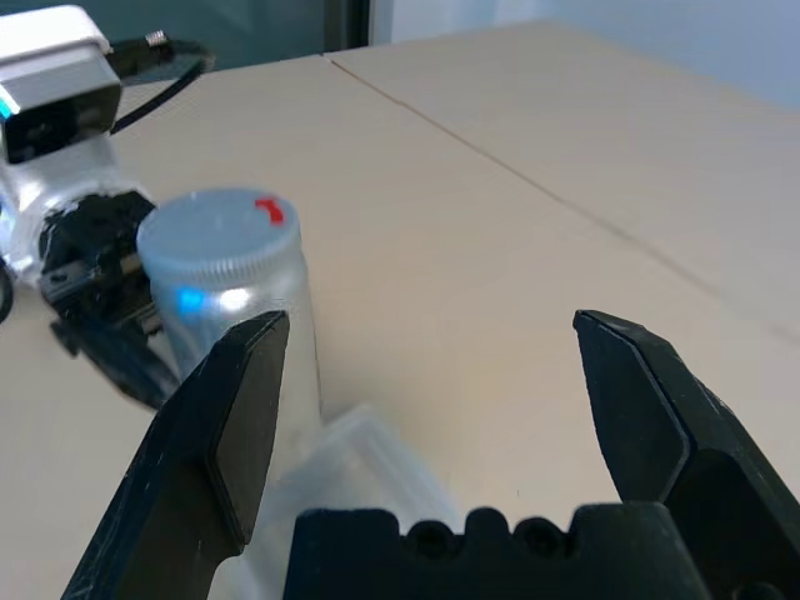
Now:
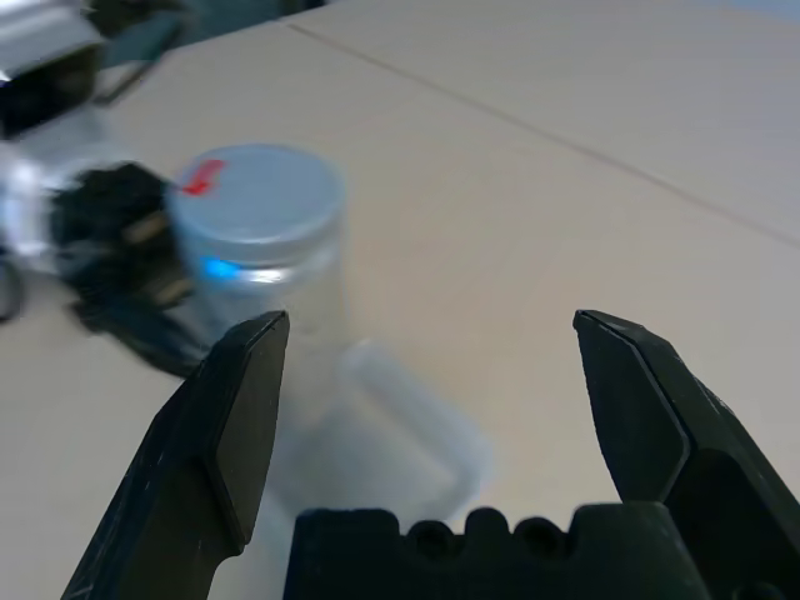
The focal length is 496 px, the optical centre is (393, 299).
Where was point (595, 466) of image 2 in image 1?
hidden
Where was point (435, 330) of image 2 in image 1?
[426, 381]
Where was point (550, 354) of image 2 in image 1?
[539, 422]
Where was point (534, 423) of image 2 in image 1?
[513, 494]
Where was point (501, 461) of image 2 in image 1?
hidden
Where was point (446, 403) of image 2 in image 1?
[426, 460]
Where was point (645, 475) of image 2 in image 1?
on the gripper
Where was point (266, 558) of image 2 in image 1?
out of view
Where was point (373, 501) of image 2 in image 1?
hidden
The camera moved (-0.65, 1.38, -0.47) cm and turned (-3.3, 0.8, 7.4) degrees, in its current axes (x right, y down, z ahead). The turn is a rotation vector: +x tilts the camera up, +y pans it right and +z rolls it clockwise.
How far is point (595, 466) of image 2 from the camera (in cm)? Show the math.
Match in image 1: hidden, so can't triangulate
Depth by eye ≈ 30.4 cm
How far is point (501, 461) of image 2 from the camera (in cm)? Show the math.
Match in image 1: hidden, so can't triangulate
Depth by eye ≈ 30.7 cm
